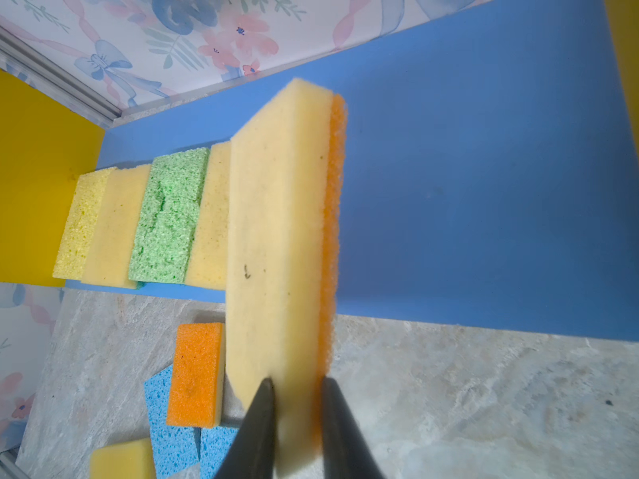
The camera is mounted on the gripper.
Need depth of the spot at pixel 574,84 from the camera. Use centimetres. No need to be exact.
16 cm.
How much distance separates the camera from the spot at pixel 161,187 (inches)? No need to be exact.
10 in.
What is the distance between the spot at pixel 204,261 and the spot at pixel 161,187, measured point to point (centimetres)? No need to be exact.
10 cm.
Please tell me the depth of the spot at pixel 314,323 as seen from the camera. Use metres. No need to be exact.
0.08 m.
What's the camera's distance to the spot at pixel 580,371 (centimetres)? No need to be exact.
24 cm.
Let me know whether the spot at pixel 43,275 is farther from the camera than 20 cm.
Yes.
